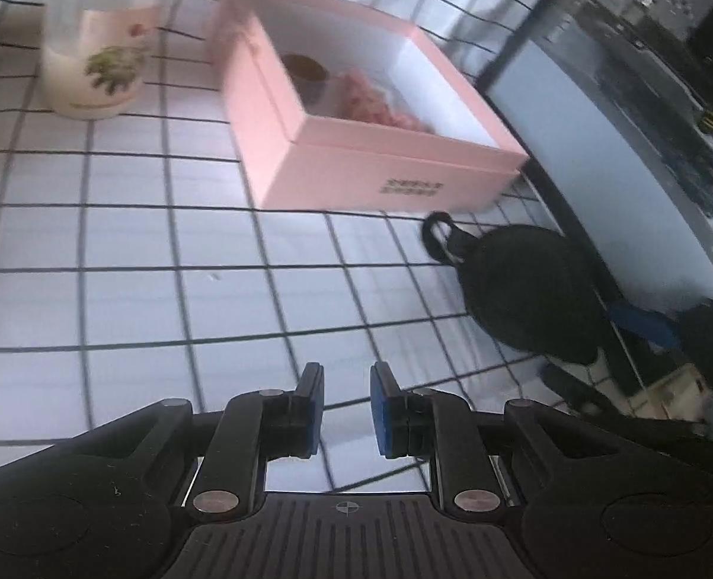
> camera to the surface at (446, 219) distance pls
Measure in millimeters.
about 317 mm
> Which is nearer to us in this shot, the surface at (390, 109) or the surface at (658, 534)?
the surface at (658, 534)
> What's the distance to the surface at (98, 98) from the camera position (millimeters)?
about 206 mm
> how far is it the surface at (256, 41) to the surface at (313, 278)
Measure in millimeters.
about 148 mm
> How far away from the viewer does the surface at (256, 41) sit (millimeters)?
about 233 mm
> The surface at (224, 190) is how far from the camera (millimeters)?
about 238 mm
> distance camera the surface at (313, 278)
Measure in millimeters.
about 236 mm
